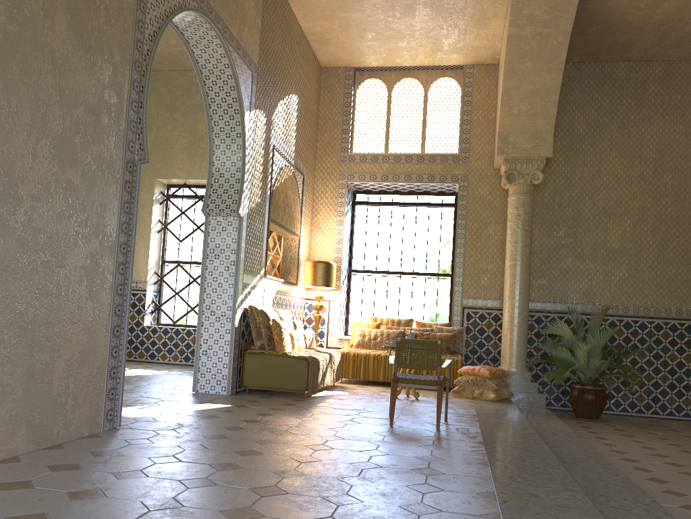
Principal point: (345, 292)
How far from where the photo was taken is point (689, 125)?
45.6 feet

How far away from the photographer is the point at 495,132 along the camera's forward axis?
1457cm

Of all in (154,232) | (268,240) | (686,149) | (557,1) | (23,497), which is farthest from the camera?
(154,232)

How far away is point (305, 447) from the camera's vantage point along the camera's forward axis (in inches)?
254

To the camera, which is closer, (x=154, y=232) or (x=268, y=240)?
(x=268, y=240)

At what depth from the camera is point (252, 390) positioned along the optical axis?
11302mm

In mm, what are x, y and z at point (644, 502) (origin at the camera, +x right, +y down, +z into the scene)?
(2895, 2024, 5779)

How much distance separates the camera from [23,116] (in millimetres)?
5201

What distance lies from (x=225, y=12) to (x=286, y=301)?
6190 mm

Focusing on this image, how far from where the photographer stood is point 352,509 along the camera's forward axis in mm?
4405

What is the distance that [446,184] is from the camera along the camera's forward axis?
1488cm

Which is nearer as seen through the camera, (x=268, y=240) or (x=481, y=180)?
(x=268, y=240)

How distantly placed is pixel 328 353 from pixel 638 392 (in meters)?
7.31

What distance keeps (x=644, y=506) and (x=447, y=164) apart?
1058 centimetres

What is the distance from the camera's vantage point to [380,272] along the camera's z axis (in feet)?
52.3

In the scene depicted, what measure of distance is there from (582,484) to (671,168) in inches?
408

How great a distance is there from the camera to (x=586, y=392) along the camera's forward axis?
12456 mm

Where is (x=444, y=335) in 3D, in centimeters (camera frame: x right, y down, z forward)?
(230, 99, 1391)

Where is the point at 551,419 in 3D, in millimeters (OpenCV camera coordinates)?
(3820, 2351, 11071)

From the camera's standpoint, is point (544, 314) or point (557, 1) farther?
point (544, 314)

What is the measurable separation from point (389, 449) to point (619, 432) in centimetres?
660

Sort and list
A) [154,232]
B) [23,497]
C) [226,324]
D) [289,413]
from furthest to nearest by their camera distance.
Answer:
[154,232], [226,324], [289,413], [23,497]

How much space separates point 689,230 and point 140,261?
13.7 m
